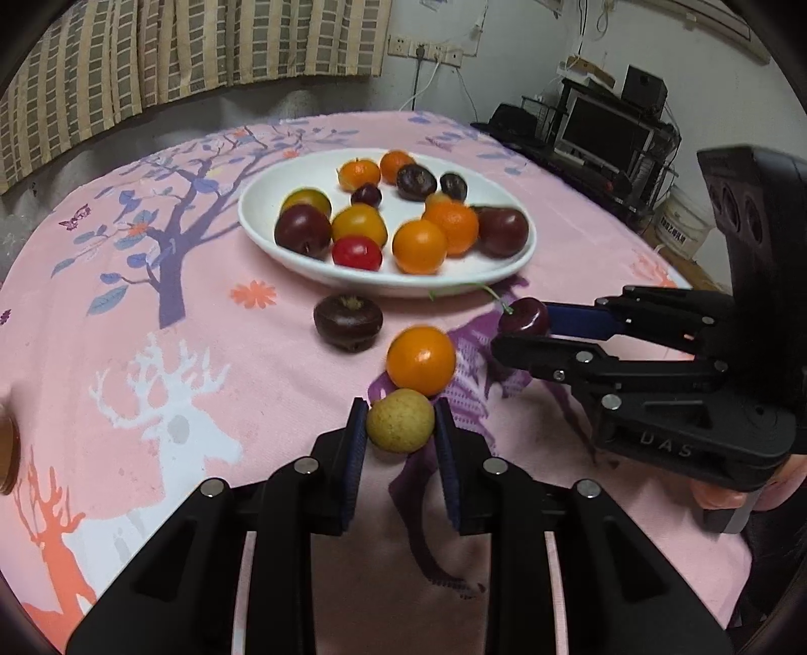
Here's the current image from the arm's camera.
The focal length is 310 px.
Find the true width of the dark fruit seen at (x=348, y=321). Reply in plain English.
I'd say 0.036 meters.
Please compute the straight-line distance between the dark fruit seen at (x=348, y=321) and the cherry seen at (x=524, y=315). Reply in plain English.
Around 0.089 meters, point to point.
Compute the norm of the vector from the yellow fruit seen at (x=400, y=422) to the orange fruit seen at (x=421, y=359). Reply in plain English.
Roughly 0.044 meters.
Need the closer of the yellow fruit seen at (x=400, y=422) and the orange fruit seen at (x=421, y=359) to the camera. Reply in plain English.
Pretty sure it's the yellow fruit.
